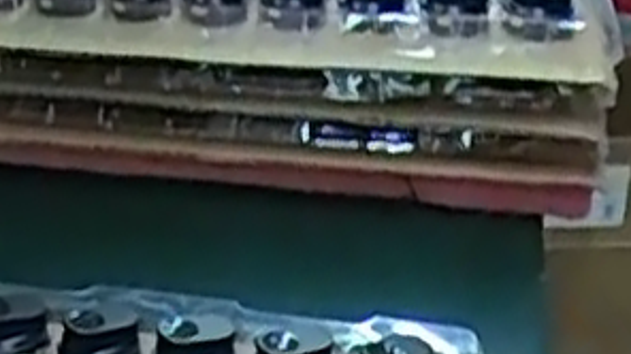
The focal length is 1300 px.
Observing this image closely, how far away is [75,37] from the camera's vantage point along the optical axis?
57.3 centimetres

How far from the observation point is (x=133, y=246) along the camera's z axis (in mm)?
634

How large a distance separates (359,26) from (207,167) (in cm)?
9.4

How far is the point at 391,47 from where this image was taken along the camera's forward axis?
575mm

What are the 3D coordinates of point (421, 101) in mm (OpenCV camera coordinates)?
(45, -33, 570)

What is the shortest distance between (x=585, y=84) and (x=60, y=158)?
0.238 metres

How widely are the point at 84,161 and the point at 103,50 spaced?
60 mm

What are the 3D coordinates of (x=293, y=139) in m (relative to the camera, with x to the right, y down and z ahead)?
(-0.010, -0.017, 0.599)

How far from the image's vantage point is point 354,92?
0.569 meters

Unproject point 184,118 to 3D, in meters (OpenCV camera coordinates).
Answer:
(-0.060, -0.027, 0.593)

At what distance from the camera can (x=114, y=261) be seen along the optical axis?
630 mm

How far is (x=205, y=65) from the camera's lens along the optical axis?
0.573 meters

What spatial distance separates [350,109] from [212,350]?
0.492 feet

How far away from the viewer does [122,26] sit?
576mm

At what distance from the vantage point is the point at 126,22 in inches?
22.88

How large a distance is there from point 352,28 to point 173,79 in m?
0.083

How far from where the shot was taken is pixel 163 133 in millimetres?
596

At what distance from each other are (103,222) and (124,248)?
17 mm

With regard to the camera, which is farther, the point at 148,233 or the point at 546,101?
the point at 148,233
